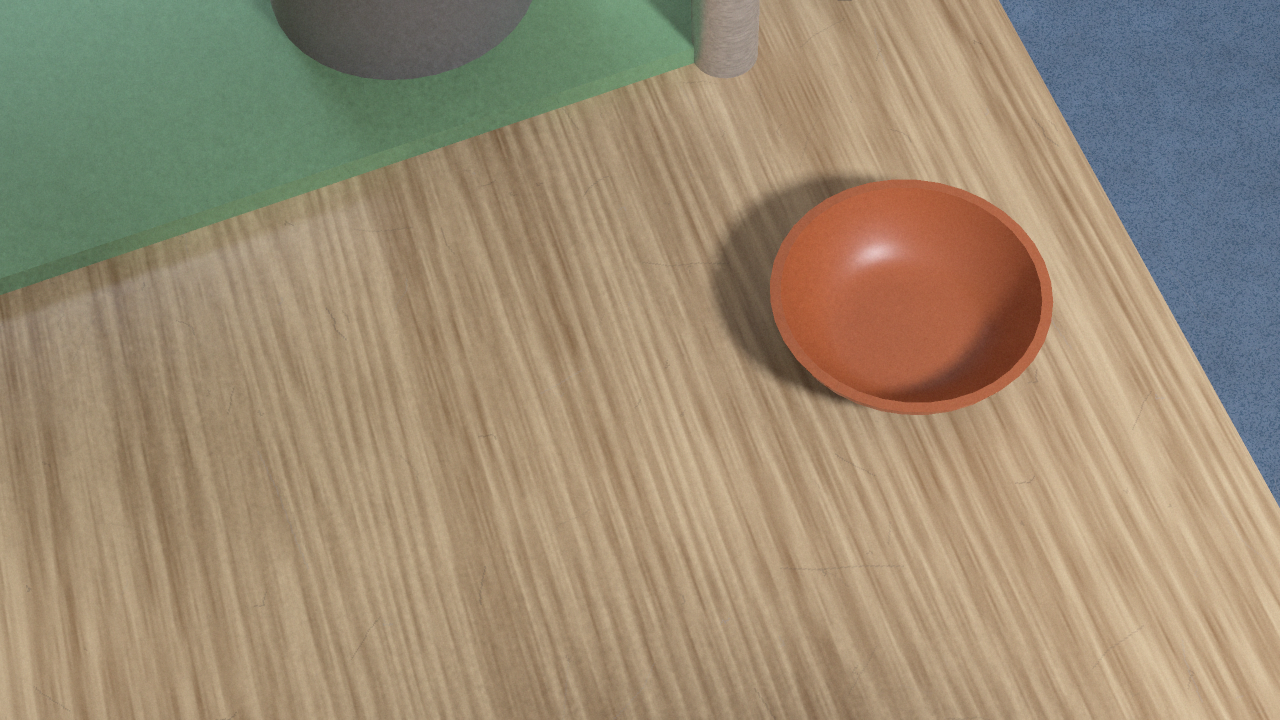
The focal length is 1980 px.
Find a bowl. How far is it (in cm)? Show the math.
Position in the image: (911, 296)
Edge pixels: (770, 297), (1052, 297)
Size in pixels = 1052 - 770 = 282 px
True size ≈ 7.7 cm
Distance = focal length * true size / size in pixels = 1980 * 7.7 / 282 = 54.1 cm
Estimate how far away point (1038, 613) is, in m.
0.52
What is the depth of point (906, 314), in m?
0.56
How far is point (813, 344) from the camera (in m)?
0.55
